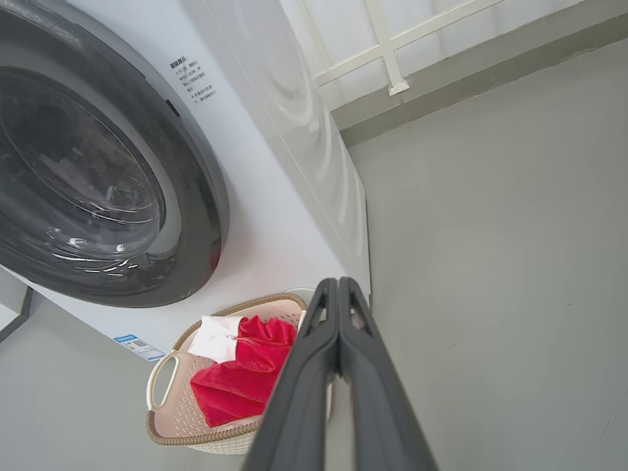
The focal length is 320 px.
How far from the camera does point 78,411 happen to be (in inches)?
33.42

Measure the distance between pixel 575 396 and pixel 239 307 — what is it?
20.21 inches

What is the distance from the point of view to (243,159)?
1.351ft

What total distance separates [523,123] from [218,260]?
80.8 centimetres

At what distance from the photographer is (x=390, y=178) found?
90.0cm

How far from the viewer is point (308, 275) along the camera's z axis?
1.779 ft

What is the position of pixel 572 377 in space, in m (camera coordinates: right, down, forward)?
(0.325, 0.180, 0.385)

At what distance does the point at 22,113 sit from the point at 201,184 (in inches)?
11.46

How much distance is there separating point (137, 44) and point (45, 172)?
1.132 feet

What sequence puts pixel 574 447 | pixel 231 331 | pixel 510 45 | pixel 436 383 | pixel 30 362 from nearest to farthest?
pixel 574 447 → pixel 436 383 → pixel 231 331 → pixel 510 45 → pixel 30 362

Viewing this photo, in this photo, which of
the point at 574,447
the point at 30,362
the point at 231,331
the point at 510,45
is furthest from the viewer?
the point at 30,362

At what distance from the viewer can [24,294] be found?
1549mm

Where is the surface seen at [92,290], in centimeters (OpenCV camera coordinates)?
(-37.8, 9.5, 55.9)

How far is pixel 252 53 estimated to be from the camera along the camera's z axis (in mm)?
436

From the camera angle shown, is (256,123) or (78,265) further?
(78,265)

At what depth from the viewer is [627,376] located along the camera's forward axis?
14.00 inches

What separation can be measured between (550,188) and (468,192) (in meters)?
0.16

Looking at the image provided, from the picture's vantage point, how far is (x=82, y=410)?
0.84m

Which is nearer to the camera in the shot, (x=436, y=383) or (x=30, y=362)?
(x=436, y=383)

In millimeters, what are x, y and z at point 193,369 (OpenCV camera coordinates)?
(-222, 249, 604)

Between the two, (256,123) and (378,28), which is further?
(378,28)

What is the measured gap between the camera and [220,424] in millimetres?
501

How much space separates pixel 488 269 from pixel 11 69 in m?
0.71
